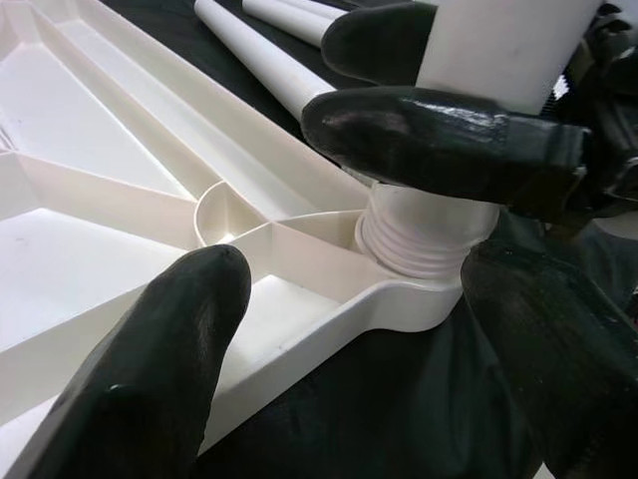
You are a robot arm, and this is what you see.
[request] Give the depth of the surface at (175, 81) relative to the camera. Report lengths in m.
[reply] ~0.261 meters
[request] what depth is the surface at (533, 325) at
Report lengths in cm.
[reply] ~6.8 centimeters
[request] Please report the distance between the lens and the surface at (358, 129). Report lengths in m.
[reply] ~0.089 meters
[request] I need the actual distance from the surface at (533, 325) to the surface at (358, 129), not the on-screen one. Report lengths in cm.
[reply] ~5.2 centimeters
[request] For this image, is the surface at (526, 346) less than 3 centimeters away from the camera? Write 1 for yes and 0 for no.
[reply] 0
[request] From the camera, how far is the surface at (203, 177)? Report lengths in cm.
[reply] ~19.5 centimeters
